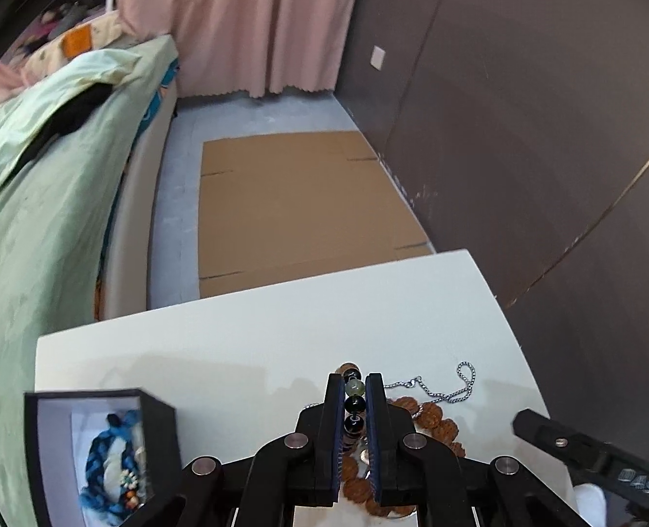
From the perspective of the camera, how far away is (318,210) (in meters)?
0.939

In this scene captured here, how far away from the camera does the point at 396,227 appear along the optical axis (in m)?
0.934

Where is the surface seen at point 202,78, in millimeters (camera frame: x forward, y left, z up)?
(1164, 601, 912)

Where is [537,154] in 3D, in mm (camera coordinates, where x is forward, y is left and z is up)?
(487, -435, 250)

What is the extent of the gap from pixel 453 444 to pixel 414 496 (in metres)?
0.147

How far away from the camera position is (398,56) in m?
0.884

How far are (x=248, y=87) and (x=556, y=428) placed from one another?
1617 millimetres

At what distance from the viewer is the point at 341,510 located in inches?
5.81

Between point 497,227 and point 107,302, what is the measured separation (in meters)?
0.820

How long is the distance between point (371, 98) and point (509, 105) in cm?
71.9

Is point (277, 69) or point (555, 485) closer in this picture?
point (555, 485)

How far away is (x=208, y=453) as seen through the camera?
0.161 m

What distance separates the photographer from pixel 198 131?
3.847 feet

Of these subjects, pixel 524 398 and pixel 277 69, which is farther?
pixel 277 69

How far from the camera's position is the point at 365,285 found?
0.831 ft

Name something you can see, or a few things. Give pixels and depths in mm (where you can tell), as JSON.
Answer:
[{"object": "green cover", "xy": [34, 239]}, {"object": "blue braided bracelet", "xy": [102, 458]}, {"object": "open black box", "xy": [44, 468]}, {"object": "thin silver chain", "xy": [450, 392]}, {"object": "white table", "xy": [253, 346], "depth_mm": 211}, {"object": "brown seed-bead bracelet", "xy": [431, 417]}]

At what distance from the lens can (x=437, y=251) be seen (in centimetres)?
88.7

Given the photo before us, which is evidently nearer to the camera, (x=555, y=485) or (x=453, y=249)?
(x=555, y=485)
